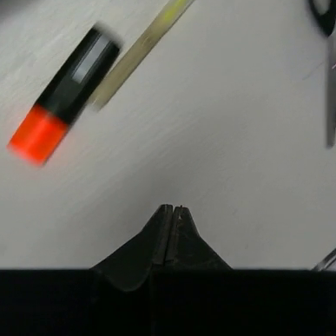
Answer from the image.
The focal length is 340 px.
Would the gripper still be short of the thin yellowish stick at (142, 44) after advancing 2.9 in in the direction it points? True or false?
True
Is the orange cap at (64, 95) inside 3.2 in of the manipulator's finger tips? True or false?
False
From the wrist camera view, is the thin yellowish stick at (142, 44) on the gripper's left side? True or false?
True
